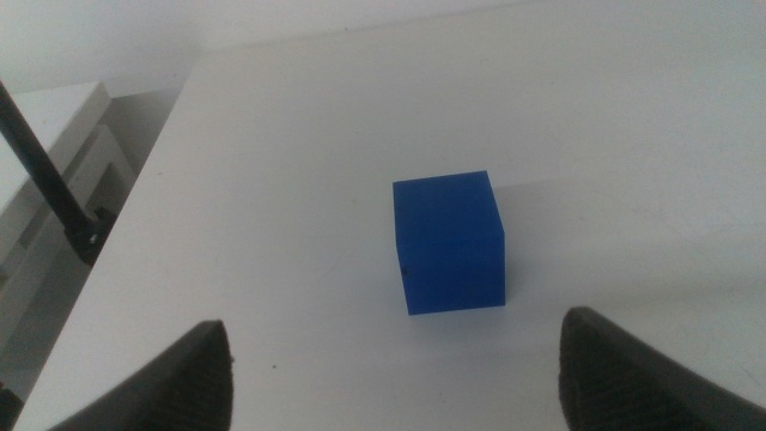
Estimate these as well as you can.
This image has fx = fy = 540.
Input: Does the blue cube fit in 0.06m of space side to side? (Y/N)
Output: Y
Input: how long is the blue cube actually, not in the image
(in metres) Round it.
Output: 0.07
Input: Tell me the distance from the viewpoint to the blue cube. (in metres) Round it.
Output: 0.23
